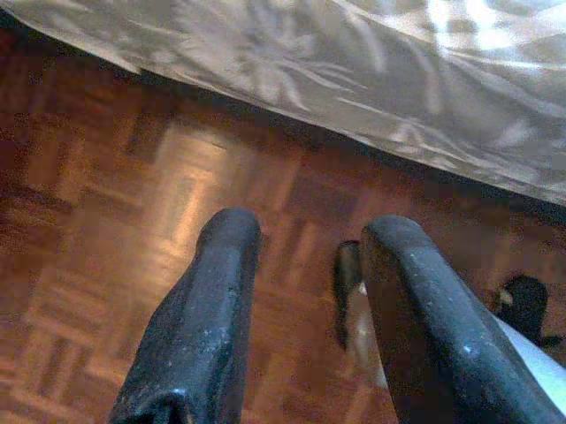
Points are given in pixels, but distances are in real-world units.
Q: Straight-line distance, point [228, 121] to point [149, 215]?
A: 237 millimeters.
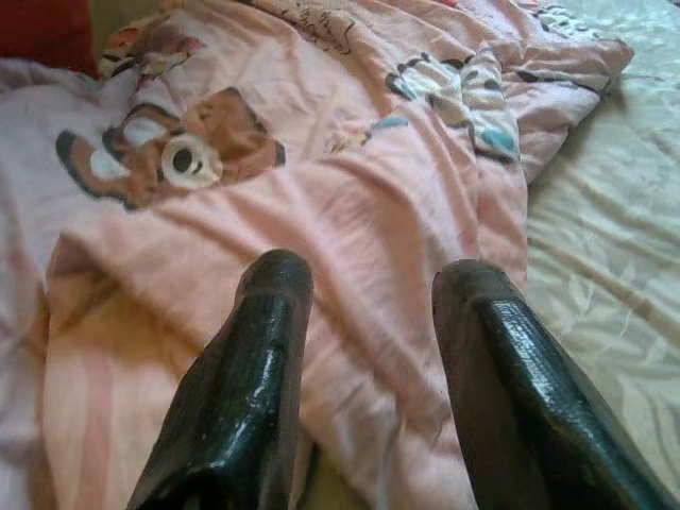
Q: Straight-line distance, point [223, 37] to point [84, 353]?
A: 454 millimeters.
